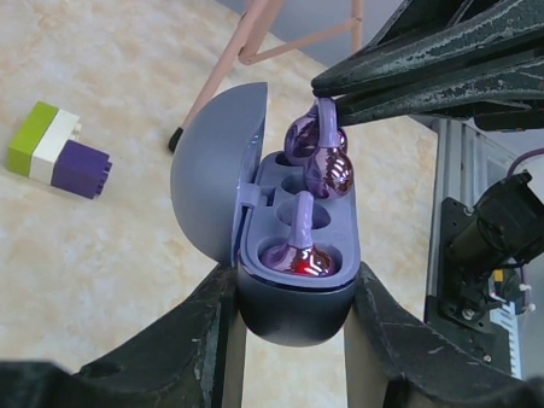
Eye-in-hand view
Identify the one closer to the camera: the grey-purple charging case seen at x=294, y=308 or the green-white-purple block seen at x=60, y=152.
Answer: The grey-purple charging case
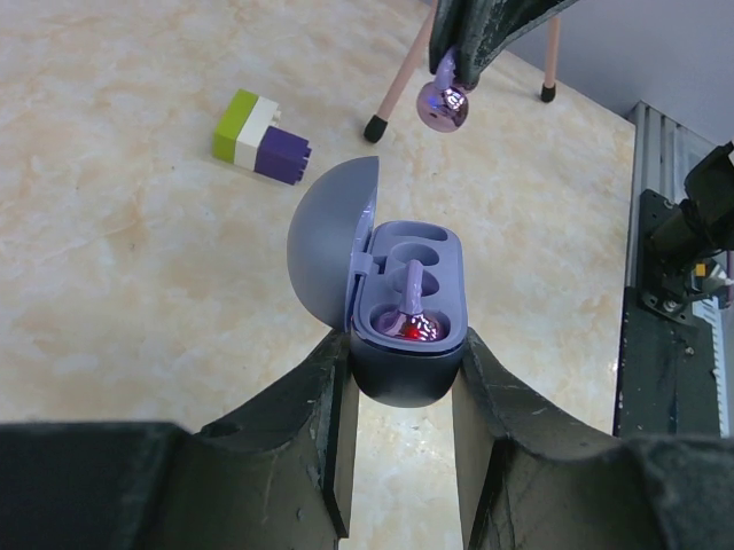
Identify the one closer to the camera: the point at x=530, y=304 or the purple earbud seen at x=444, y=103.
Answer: The purple earbud seen at x=444, y=103
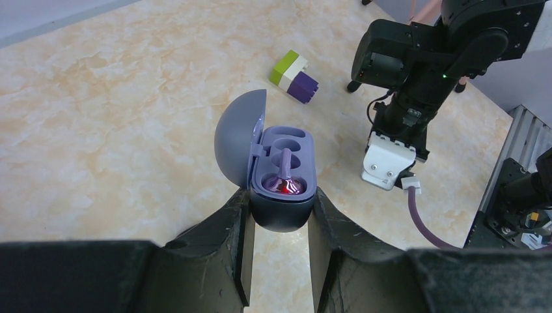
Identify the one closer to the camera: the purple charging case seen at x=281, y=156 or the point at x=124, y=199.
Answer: The purple charging case seen at x=281, y=156
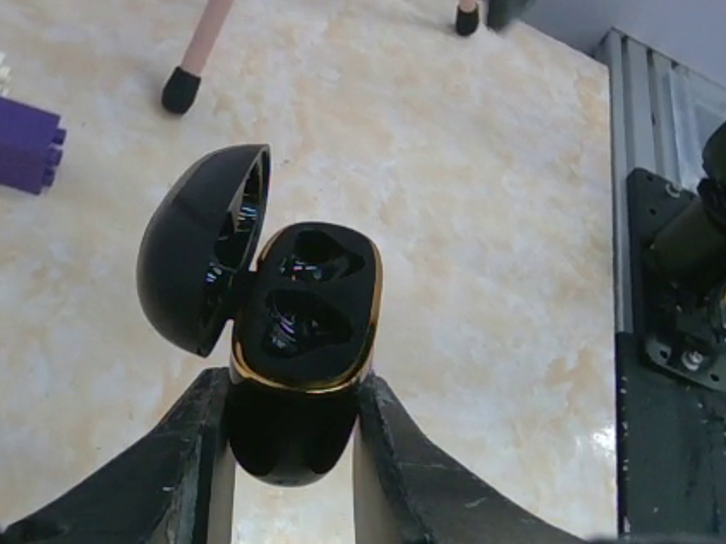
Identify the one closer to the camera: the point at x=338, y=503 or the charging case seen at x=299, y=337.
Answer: The charging case seen at x=299, y=337
